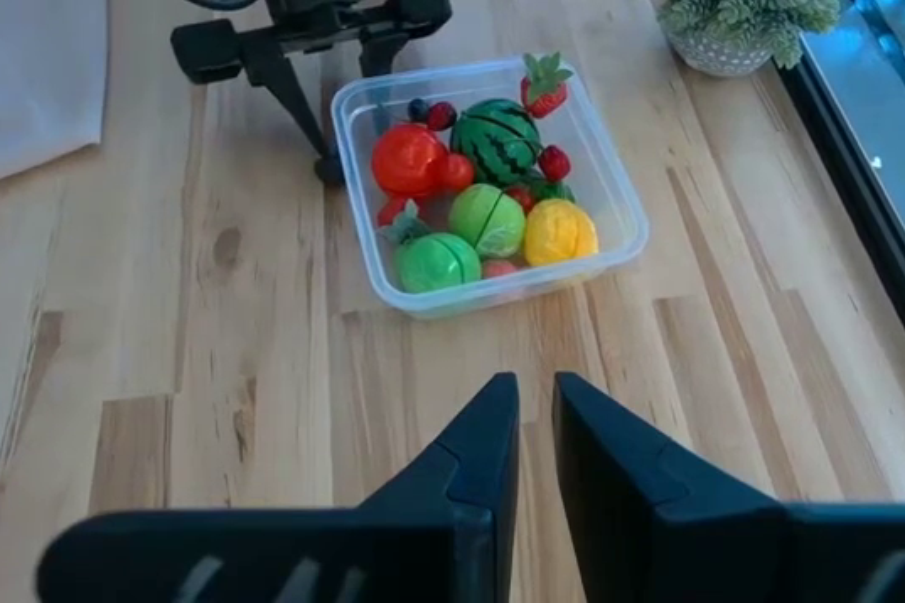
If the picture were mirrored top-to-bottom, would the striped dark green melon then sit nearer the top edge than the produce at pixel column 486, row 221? No
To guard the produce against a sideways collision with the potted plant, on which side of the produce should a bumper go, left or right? Right
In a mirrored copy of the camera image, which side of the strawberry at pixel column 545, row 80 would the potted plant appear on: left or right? Left
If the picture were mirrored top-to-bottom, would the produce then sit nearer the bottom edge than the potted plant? No
